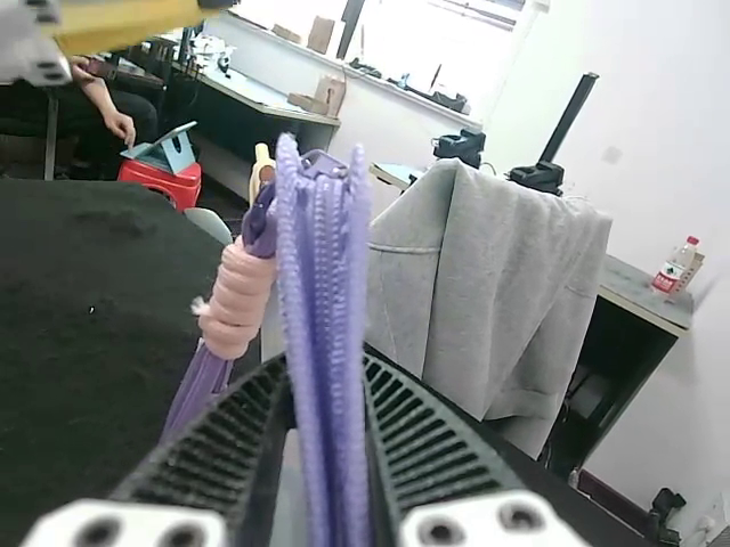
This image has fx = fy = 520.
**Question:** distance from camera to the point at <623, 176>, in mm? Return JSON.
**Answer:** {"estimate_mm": 1609}

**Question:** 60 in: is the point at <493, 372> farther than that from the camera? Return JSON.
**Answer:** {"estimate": false}

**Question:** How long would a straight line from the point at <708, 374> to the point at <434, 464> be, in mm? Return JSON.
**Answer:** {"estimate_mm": 1552}

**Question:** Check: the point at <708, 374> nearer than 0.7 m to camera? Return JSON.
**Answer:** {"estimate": false}

